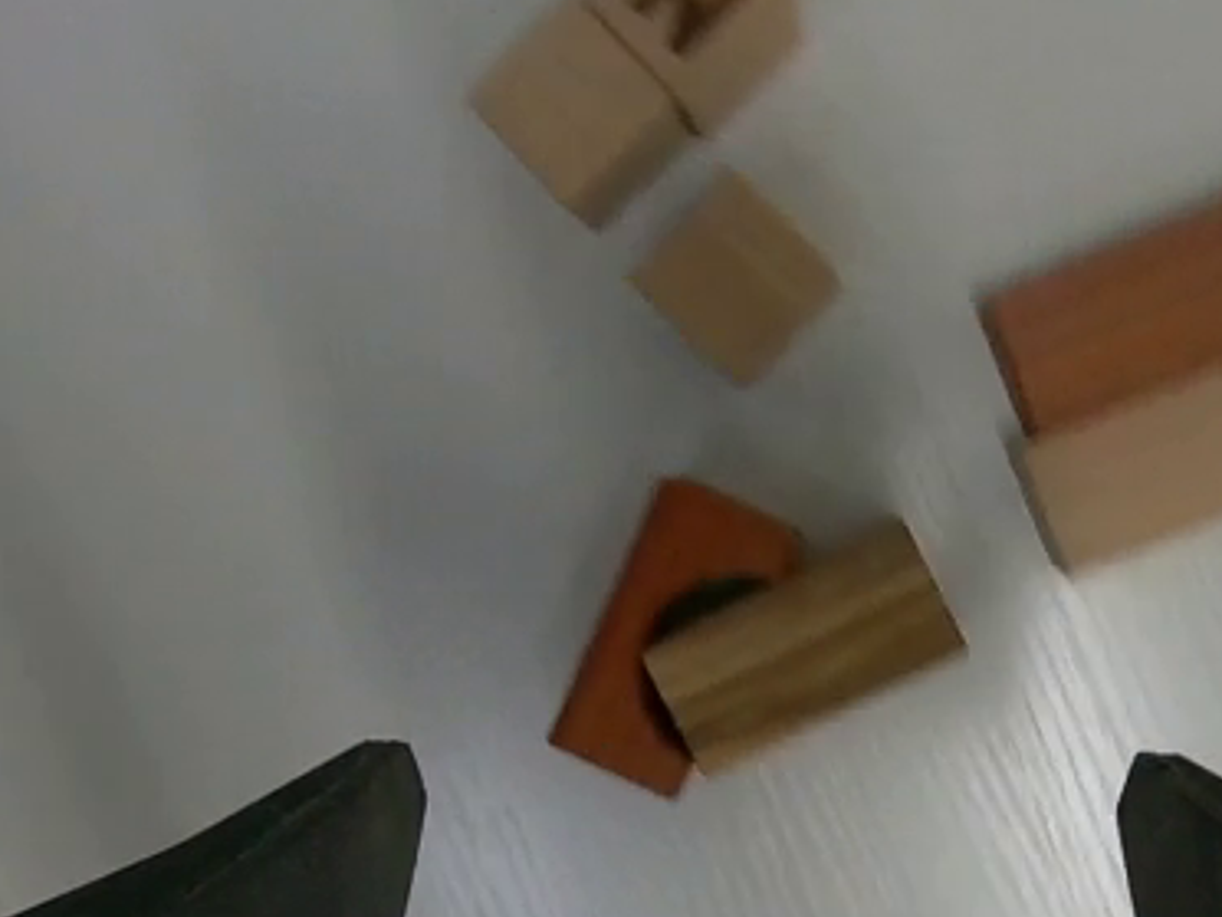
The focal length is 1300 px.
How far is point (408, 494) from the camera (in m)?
0.287
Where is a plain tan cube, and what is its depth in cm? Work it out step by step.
Position in the image: (569, 116)
Endpoints: (514, 40), (649, 183)
Span in the image = √((649 − 514)² + (183 − 40)²) = 197 px
Real span ≈ 3.8 cm
Depth = focal length × real span ÷ span in the image = 1300 × 3.8 ÷ 197 = 25.1 cm
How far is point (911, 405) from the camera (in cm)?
27.8
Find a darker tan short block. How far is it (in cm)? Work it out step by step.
Position in the image: (799, 645)
Endpoints: (667, 712), (935, 578)
Span in the image = √((935 − 667)² + (712 − 578)²) = 300 px
Real span ≈ 5.9 cm
Depth = focal length × real span ÷ span in the image = 1300 × 5.9 ÷ 300 = 25.6 cm
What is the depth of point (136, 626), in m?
0.293
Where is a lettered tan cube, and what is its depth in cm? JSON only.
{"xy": [701, 1], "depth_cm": 24.4}
